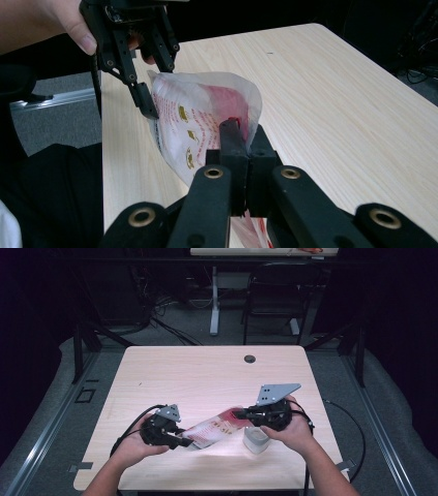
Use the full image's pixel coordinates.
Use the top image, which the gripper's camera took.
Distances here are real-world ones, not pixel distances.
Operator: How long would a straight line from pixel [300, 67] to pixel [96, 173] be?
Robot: 46.2 cm
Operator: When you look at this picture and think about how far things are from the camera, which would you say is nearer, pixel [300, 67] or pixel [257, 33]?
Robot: Pixel [300, 67]
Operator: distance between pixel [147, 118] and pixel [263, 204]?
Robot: 19.0 cm
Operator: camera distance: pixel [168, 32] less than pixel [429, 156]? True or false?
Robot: True
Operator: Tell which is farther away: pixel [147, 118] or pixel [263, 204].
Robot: Pixel [147, 118]
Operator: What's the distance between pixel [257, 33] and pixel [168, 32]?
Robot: 40.6 cm
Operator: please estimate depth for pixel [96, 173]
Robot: 39.6 cm
